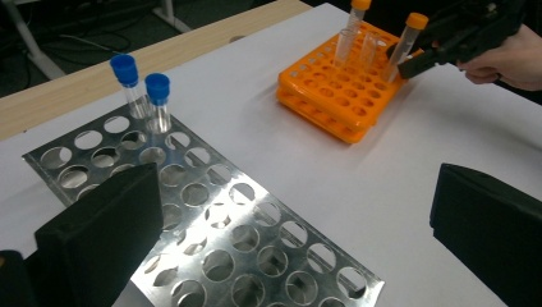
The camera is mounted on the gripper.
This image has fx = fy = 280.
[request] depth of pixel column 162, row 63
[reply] About 17.1 inches
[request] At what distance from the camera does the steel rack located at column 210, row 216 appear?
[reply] About 7.4 inches
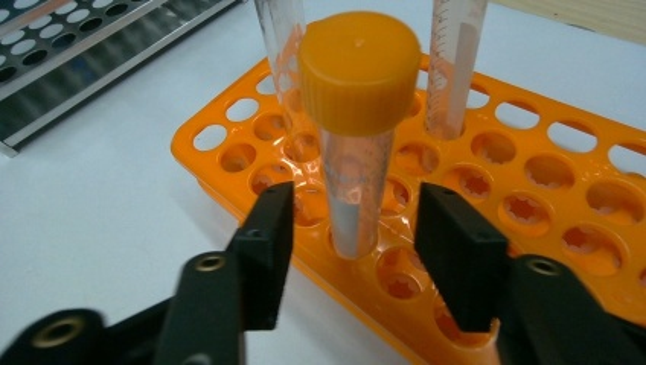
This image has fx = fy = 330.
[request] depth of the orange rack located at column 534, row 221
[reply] About 4.8 inches
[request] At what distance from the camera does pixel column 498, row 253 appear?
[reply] About 2.6 inches
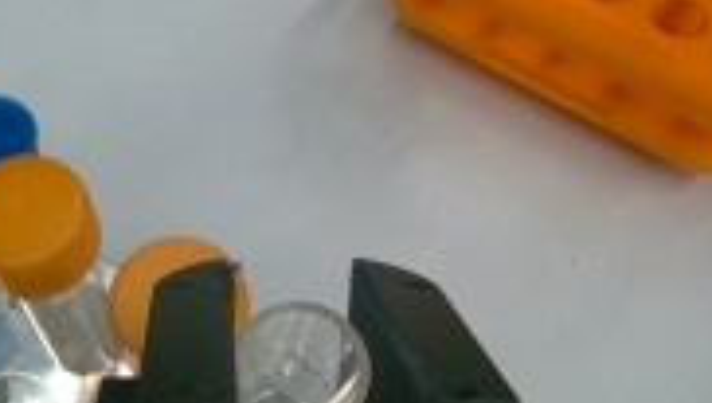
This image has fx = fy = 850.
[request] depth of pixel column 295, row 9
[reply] About 12.6 inches
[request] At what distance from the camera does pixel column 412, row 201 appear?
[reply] About 11.2 inches
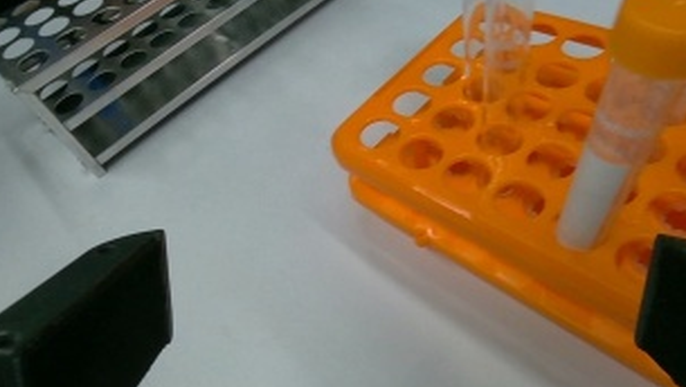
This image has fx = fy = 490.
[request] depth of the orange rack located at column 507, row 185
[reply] About 7.1 inches
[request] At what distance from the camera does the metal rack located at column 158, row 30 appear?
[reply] About 12.8 inches
